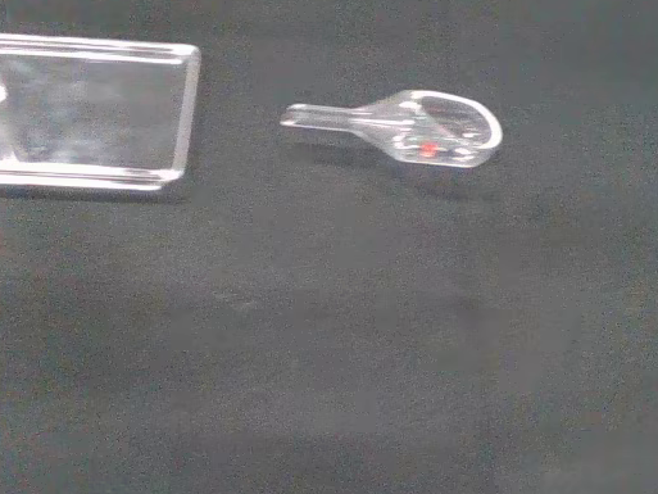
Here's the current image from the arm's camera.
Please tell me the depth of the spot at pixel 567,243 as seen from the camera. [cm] Depth: 37.0 centimetres.
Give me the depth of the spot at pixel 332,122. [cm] 40.7 centimetres.
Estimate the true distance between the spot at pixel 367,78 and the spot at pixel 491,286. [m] 0.146 metres or so.
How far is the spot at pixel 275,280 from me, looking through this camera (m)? Roughly 0.348 metres from the viewpoint.
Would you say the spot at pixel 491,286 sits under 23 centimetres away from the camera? No
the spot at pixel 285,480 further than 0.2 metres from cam Yes
